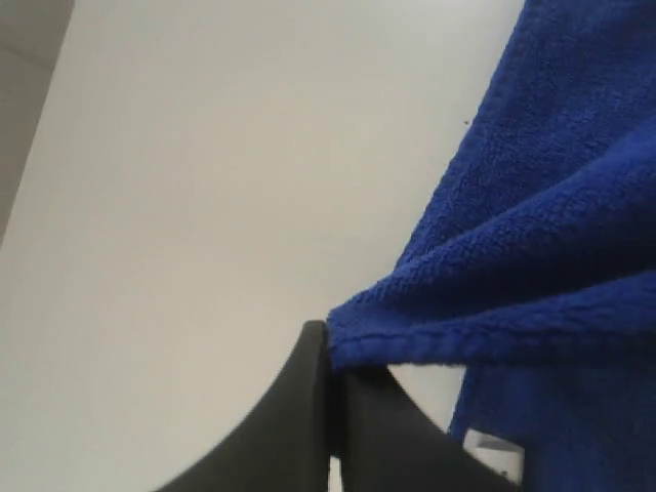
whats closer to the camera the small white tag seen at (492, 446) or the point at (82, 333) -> The small white tag seen at (492, 446).
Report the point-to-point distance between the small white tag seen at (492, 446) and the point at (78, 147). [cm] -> Approximately 32.8cm.
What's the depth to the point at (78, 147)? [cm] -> Approximately 36.3cm.
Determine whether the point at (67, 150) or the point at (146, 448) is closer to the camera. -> The point at (146, 448).
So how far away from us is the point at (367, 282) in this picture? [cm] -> Approximately 21.0cm.
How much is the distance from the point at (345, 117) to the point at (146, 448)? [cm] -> Approximately 19.7cm.
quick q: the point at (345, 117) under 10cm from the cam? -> No.
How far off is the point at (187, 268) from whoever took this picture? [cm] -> Approximately 27.4cm.
